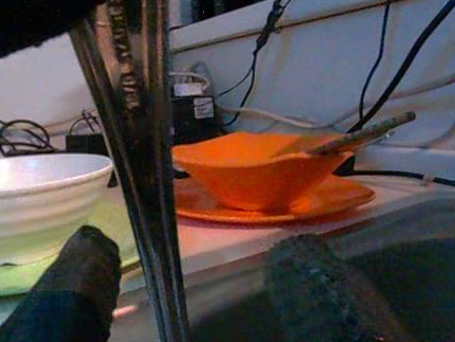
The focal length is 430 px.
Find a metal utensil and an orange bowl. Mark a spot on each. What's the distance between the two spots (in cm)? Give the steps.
Metal utensil: pixel (120, 43), depth ≈ 7.3 cm
Orange bowl: pixel (239, 174), depth ≈ 36.5 cm
Gap in the image plane ≈ 6.7 cm
Depth gap = 36.5 - 7.3 = 29.2 cm
Total distance = √(gap in the image plane² + depth gap²) = √(6.7² + 29.2²) = 30.0 cm
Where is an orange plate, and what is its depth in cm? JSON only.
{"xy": [338, 194], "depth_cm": 40.0}
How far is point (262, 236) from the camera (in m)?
0.361
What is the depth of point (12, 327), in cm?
6.8
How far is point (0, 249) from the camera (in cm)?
29.8
